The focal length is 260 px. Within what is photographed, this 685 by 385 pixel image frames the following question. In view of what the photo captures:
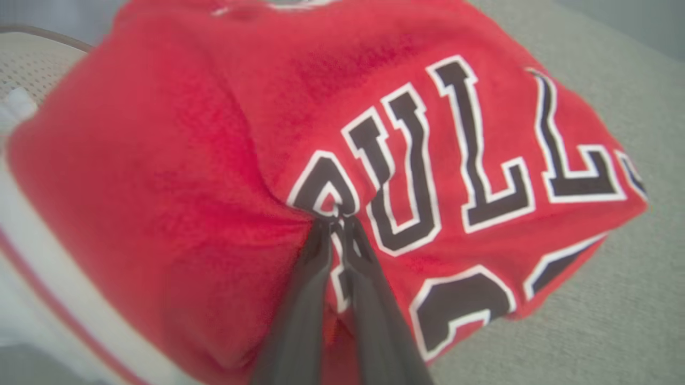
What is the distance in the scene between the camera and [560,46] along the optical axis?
0.213 metres

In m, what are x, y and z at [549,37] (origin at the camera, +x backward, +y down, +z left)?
(-0.215, -0.143, -0.176)

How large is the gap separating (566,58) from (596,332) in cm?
21.0

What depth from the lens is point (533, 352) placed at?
13.3 cm

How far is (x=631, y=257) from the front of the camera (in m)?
0.157

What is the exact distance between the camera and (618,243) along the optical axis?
158 millimetres

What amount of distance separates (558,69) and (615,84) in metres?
0.061

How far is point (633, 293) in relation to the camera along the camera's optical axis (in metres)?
0.151

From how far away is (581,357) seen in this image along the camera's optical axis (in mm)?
136

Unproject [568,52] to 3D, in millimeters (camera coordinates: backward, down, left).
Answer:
(-212, -128, -189)

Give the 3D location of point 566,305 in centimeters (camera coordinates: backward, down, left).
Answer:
(-14.2, 5.6, -12.4)

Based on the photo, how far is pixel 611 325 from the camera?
143 mm

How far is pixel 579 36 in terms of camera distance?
0.748 ft

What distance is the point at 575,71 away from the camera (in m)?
0.204

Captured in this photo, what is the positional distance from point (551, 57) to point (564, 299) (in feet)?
0.617
